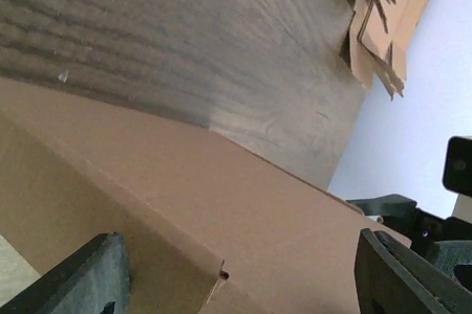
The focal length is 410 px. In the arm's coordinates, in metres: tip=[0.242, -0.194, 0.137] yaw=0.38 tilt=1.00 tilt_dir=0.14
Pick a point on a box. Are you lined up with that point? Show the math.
Box: at (241, 251)
Spot straight below the gripper: (242, 255)
Gap right in the picture ≈ 0.004 m
Gap up in the picture ≈ -0.006 m
Picture right, in the arm's axes = (cos(yaw), sin(yaw)) = (cos(0.38), sin(0.38)) = (0.929, 0.371)
Picture up, in the arm's axes = (-sin(yaw), cos(yaw)) = (-0.371, 0.929)
Move = gap right × picture right + gap up × picture up = 0.004 × (0.929, 0.371) + (-0.006) × (-0.371, 0.929) = (0.006, -0.004) m
Target = tip + move = (0.242, -0.194) + (0.006, -0.004) = (0.248, -0.198) m
Length of the move = √(0.006² + (-0.004)²) = 0.007 m
Lined up (within 0.02 m)? 0.007 < 0.02, so yes
